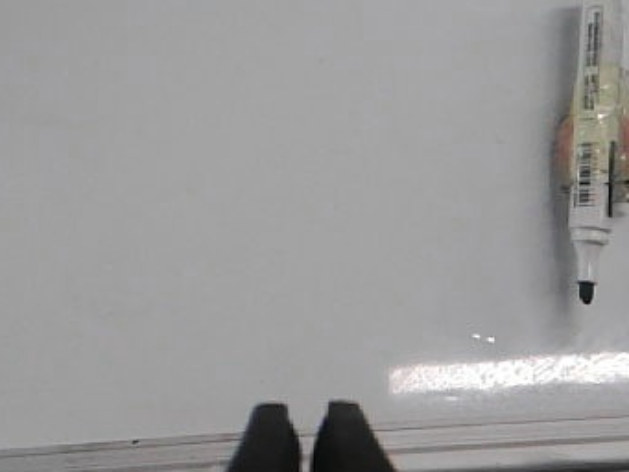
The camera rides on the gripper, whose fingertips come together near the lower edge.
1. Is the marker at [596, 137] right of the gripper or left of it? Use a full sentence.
Compared with the jaws, the marker at [596, 137] is off to the right.
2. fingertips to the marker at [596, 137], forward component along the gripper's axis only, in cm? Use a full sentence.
The forward distance from the fingertips along the tool axis to the marker at [596, 137] is 21.6 centimeters.
